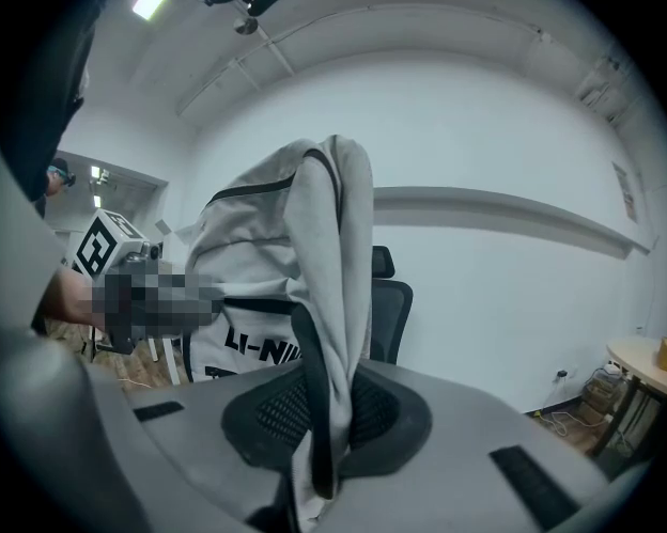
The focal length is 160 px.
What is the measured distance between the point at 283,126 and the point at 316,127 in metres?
0.28

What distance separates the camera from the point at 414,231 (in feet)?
2.65

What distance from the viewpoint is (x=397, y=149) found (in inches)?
27.62

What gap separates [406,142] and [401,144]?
0.03m

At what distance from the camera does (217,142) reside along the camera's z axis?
3.775ft

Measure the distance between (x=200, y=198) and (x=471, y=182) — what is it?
1934 mm

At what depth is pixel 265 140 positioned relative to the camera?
94.6cm

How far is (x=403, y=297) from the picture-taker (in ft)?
2.31

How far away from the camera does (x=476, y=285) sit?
27.05 inches

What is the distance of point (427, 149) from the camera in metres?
0.66

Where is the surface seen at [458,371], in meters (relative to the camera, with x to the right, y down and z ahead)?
(0.713, 0.596, 0.681)

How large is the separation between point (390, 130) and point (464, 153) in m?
0.41

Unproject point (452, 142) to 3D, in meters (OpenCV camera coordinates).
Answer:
(0.624, -0.661, 0.615)

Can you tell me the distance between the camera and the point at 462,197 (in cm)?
68.9

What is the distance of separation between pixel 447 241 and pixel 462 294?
0.951ft

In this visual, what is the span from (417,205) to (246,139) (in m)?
1.36

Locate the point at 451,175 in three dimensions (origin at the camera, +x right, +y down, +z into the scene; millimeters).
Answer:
(565, -442, 617)

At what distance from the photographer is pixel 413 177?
674 millimetres
